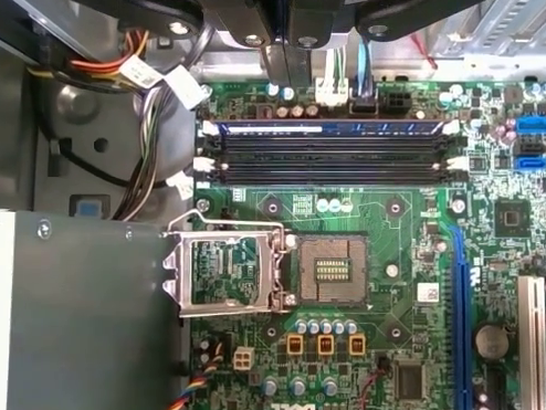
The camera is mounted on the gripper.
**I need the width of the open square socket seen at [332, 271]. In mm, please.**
In reality, the open square socket seen at [332, 271] is 42 mm wide.

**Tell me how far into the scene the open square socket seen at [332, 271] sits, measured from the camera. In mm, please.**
The open square socket seen at [332, 271] lies at roughly 267 mm from the camera.

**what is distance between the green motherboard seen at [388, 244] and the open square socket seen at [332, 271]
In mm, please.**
In the real scene, the green motherboard seen at [388, 244] and the open square socket seen at [332, 271] are separated by 38 mm, point to point.

